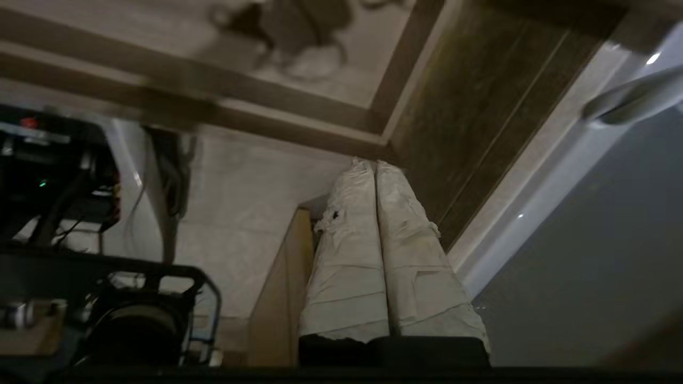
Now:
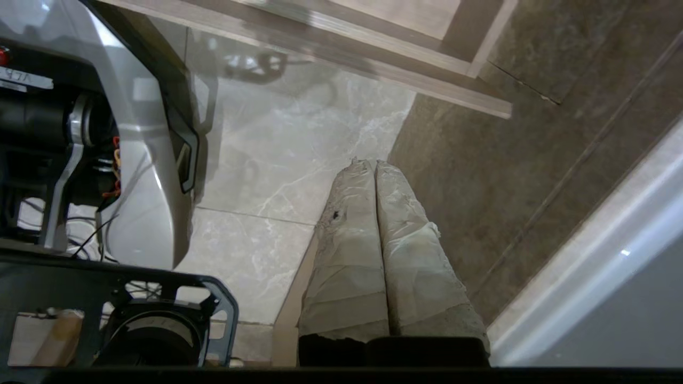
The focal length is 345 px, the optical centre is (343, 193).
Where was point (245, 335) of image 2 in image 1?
[224, 328]
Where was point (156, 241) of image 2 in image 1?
[147, 254]
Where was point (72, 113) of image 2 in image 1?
[82, 159]
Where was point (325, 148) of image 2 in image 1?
[290, 173]
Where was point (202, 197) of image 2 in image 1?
[186, 212]
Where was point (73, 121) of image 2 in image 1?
[82, 165]
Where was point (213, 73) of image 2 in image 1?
[194, 117]
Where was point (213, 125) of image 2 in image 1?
[195, 156]
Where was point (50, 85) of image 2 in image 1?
[67, 141]
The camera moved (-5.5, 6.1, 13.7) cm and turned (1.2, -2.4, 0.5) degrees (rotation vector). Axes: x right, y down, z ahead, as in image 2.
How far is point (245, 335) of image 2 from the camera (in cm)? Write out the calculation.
Match in image 1: (224, 328)
Lens distortion: small
Corrected for the turn = (224, 328) rotated by (-1.2, 2.4, -0.5) degrees = (240, 335)
Disparity in x = 240 − 245 = -5 px, too small to triangulate
Estimated depth ≈ 101.2 cm
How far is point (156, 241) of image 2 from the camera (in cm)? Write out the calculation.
Match in image 1: (147, 254)
Lens distortion: small
Corrected for the turn = (147, 254) rotated by (-1.2, 2.4, -0.5) degrees = (166, 262)
Disparity in y = 262 − 241 = 21 px
Pixels from centre = 262 − 193 = 69 px
Depth = (focal length × move down − pixels from centre × move ahead) / disparity = (345 × 6.1 − 69 × 13.7) / 21 = (2104.5 − 945.3) / 21 = 1159.2 / 21 = 55.2 cm
